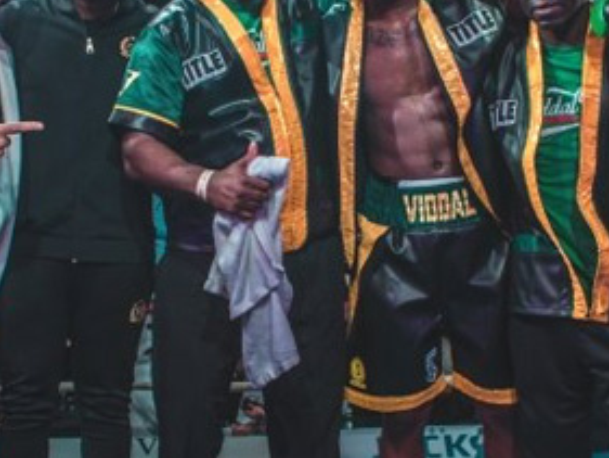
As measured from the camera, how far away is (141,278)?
2.50m

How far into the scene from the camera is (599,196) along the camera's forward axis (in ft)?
7.20

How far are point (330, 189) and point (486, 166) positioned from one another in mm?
376

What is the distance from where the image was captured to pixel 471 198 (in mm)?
2329

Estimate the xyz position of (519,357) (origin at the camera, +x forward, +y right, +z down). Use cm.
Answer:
(228, 50, 30)

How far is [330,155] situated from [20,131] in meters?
0.73

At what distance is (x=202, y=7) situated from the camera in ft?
7.87

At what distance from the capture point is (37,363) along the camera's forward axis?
241cm

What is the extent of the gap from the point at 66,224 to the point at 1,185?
181 millimetres

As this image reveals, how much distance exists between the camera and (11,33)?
2534 mm

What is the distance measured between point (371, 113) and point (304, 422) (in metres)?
0.76

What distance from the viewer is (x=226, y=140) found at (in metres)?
2.38

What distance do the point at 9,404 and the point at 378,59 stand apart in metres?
1.23

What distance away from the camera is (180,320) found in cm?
237

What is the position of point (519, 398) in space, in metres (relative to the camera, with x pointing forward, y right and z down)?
(2.30, 0.50, 0.39)

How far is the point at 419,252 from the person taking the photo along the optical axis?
2.33m

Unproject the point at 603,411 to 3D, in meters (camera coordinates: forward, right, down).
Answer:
(2.21, 0.67, 0.41)

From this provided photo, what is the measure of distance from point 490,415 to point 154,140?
3.43 ft
